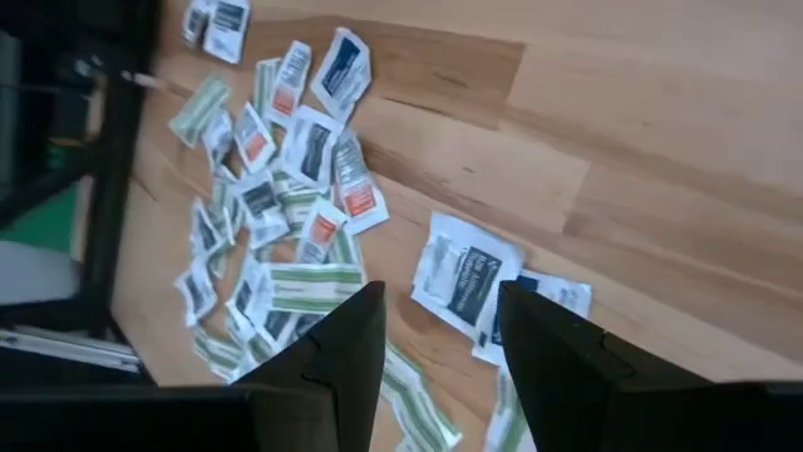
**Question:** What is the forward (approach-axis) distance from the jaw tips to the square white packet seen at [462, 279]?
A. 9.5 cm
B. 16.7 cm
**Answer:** A. 9.5 cm

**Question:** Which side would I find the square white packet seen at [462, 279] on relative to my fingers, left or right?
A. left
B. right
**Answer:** B. right

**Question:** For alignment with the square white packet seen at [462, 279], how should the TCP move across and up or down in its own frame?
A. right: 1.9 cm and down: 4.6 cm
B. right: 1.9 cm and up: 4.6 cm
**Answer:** A. right: 1.9 cm and down: 4.6 cm

